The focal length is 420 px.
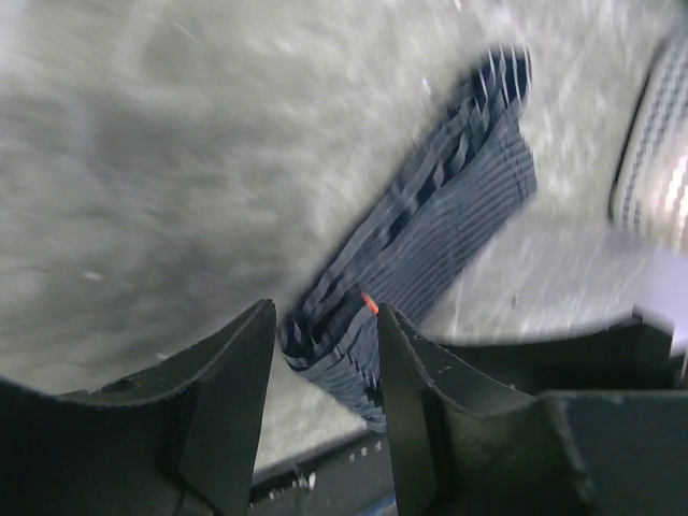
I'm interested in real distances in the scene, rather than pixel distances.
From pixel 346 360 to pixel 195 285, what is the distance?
0.247ft

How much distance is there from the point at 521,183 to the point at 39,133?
0.812ft

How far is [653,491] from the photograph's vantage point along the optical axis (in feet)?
0.10

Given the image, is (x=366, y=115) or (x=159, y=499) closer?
(x=159, y=499)

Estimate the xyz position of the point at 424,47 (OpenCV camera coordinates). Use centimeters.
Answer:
(4.0, -10.5, 20.6)

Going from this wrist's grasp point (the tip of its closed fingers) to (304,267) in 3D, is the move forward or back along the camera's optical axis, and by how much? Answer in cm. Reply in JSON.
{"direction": "forward", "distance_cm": 5.3}

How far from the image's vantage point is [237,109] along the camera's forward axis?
15.7cm

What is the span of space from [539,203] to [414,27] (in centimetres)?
19.7

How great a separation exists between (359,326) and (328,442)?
0.10 meters

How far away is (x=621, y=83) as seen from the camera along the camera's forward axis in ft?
1.21

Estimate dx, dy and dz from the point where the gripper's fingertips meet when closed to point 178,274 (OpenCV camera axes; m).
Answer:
(-0.058, -0.012, 0.014)

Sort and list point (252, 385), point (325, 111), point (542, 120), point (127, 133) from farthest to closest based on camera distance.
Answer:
point (542, 120) > point (325, 111) > point (127, 133) > point (252, 385)

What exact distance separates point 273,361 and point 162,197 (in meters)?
0.10

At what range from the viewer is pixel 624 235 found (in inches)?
20.10

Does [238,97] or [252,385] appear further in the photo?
[238,97]

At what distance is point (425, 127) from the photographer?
225 millimetres

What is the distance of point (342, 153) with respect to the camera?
19.5cm

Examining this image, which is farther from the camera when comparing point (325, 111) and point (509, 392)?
point (325, 111)

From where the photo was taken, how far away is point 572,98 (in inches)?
12.56

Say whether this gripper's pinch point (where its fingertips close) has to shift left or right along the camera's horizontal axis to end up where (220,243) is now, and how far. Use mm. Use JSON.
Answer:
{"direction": "left", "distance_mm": 43}

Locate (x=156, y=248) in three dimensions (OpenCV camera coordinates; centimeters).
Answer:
(-6.9, -0.4, 15.4)

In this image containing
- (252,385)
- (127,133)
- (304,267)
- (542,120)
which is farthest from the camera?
(542,120)

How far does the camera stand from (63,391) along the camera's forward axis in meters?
0.15

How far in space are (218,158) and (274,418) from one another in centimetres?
13.9

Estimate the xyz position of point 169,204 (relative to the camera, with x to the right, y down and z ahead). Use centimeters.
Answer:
(-6.3, -2.0, 15.2)

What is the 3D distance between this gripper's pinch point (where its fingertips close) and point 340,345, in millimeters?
46

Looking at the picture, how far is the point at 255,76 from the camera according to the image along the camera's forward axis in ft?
0.52
